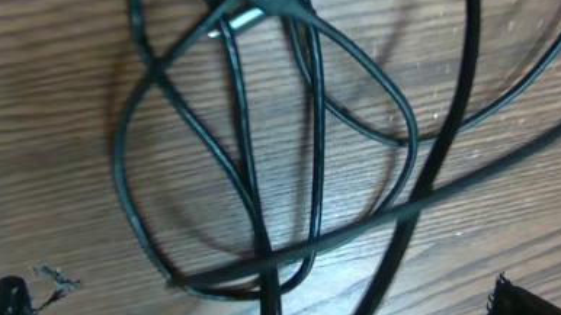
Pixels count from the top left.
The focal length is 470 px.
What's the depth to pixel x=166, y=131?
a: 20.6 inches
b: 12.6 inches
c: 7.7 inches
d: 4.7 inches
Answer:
c: 7.7 inches
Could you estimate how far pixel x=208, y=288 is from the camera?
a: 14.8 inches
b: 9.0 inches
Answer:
b: 9.0 inches
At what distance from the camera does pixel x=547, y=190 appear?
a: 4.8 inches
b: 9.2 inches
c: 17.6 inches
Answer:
b: 9.2 inches
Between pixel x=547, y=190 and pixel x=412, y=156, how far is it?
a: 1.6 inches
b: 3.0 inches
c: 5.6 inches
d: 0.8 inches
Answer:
b: 3.0 inches
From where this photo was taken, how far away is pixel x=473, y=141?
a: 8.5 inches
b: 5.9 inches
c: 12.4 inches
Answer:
a: 8.5 inches
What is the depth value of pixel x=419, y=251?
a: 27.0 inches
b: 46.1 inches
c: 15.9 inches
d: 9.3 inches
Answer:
d: 9.3 inches
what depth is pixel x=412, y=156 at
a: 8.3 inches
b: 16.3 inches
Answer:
a: 8.3 inches
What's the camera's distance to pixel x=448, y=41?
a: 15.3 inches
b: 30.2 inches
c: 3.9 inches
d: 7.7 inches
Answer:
d: 7.7 inches
